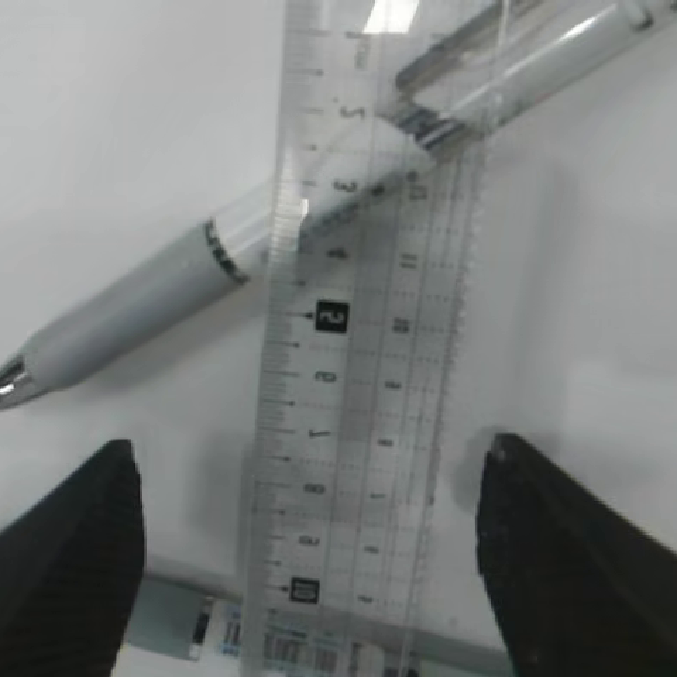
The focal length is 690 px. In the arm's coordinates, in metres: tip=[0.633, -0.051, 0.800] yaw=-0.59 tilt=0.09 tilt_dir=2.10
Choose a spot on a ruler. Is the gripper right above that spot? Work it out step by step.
Ruler: at (356, 353)
Going straight down, the gripper lands at: (307, 456)
Error right in the picture ≈ 0.008 m
Error up in the picture ≈ 0.022 m
Picture right, in the arm's axes = (cos(yaw), sin(yaw)) = (cos(-0.59), sin(-0.59)) = (0.831, -0.556)
Picture up, in the arm's axes = (-sin(yaw), cos(yaw)) = (0.556, 0.831)
Move = error right × picture right + error up × picture up = 0.008 × (0.831, -0.556) + 0.022 × (0.556, 0.831) = (0.019, 0.014) m
Target = tip + move = (0.633, -0.051) + (0.019, 0.014) = (0.652, -0.037) m
Length of the move = √(0.019² + 0.014²) = 0.024 m
Lined up (within 0.02 m)? 0.024 ≥ 0.02, so no
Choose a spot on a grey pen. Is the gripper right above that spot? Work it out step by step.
Grey pen: at (141, 303)
Going straight down, the gripper lands at: (307, 456)
Error right in the picture ≈ -0.027 m
Error up in the picture ≈ 0.029 m
Picture right, in the arm's axes = (cos(yaw), sin(yaw)) = (cos(-0.59), sin(-0.59)) = (0.831, -0.556)
Picture up, in the arm's axes = (-sin(yaw), cos(yaw)) = (0.556, 0.831)
Move = error right × picture right + error up × picture up = -0.027 × (0.831, -0.556) + 0.029 × (0.556, 0.831) = (-0.006, 0.039) m
Target = tip + move = (0.633, -0.051) + (-0.006, 0.039) = (0.627, -0.012) m
Length of the move = √((-0.006)² + 0.039²) = 0.039 m
Lined up (within 0.02 m)? 0.039 ≥ 0.02, so no
